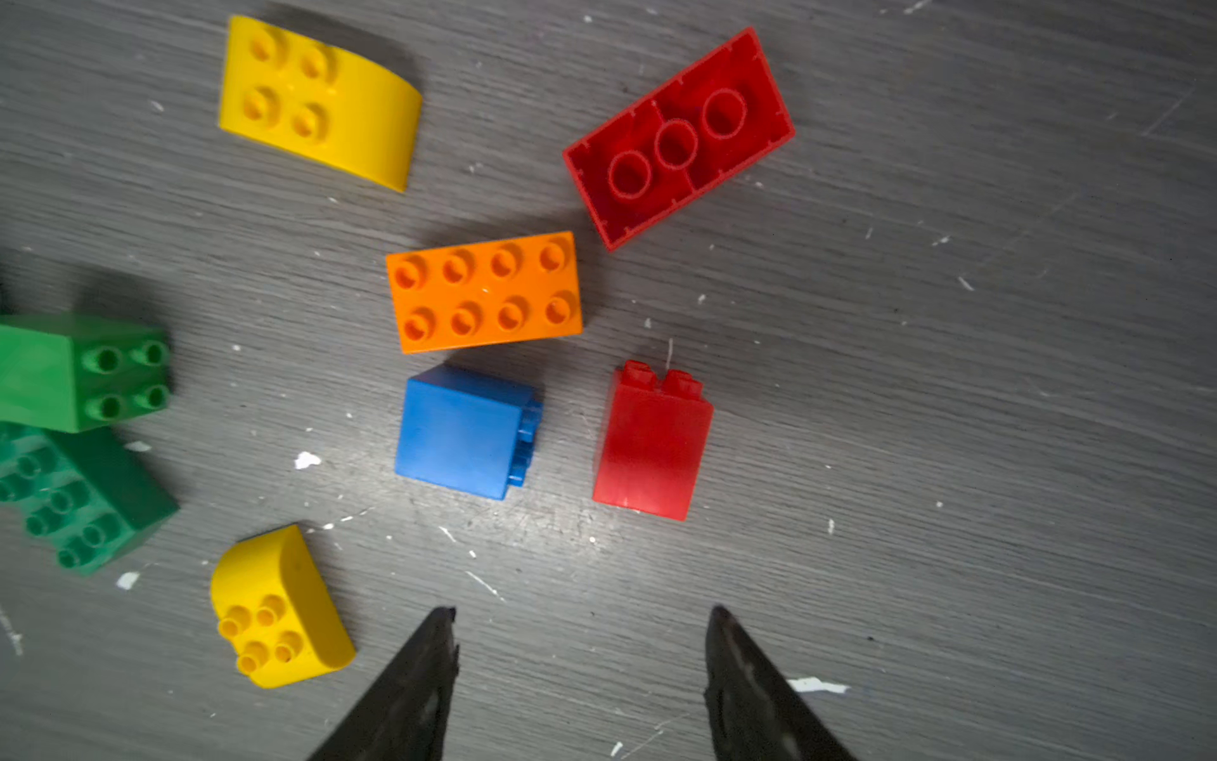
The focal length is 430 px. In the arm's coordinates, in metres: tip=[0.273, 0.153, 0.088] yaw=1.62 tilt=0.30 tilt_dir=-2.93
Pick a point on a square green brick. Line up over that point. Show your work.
Square green brick: at (86, 495)
Spot straight below the gripper: (598, 487)
Gap right in the picture ≈ -0.194 m
Gap up in the picture ≈ -0.002 m
Picture right, in the arm's axes = (cos(yaw), sin(yaw)) = (cos(1.62), sin(1.62)) = (-0.049, 0.999)
Picture up, in the arm's axes = (-sin(yaw), cos(yaw)) = (-0.999, -0.049)
Move = gap right × picture right + gap up × picture up = -0.194 × (-0.049, 0.999) + (-0.002) × (-0.999, -0.049) = (0.012, -0.194) m
Target = tip + move = (0.273, 0.153) + (0.012, -0.194) = (0.285, -0.041) m
Length of the move = √(0.012² + (-0.194)²) = 0.194 m
Lined up already (within 0.02 m)? 0.194 ≥ 0.02, so no
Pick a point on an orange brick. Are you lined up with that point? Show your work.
Orange brick: at (479, 294)
Spot straight below the gripper: (598, 487)
Gap right in the picture ≈ -0.040 m
Gap up in the picture ≈ 0.069 m
Picture right, in the arm's axes = (cos(yaw), sin(yaw)) = (cos(1.62), sin(1.62)) = (-0.049, 0.999)
Picture up, in the arm's axes = (-sin(yaw), cos(yaw)) = (-0.999, -0.049)
Move = gap right × picture right + gap up × picture up = -0.040 × (-0.049, 0.999) + 0.069 × (-0.999, -0.049) = (-0.067, -0.043) m
Target = tip + move = (0.273, 0.153) + (-0.067, -0.043) = (0.206, 0.110) m
Length of the move = √((-0.067)² + (-0.043)²) = 0.080 m
Lined up (within 0.02 m)? 0.080 ≥ 0.02, so no
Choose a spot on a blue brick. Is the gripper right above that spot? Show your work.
Blue brick: at (471, 416)
Spot straight below the gripper: (598, 487)
Gap right in the picture ≈ -0.040 m
Gap up in the picture ≈ 0.033 m
Picture right, in the arm's axes = (cos(yaw), sin(yaw)) = (cos(1.62), sin(1.62)) = (-0.049, 0.999)
Picture up, in the arm's axes = (-sin(yaw), cos(yaw)) = (-0.999, -0.049)
Move = gap right × picture right + gap up × picture up = -0.040 × (-0.049, 0.999) + 0.033 × (-0.999, -0.049) = (-0.031, -0.042) m
Target = tip + move = (0.273, 0.153) + (-0.031, -0.042) = (0.242, 0.111) m
Length of the move = √((-0.031)² + (-0.042)²) = 0.052 m
Lined up (within 0.02 m)? 0.052 ≥ 0.02, so no
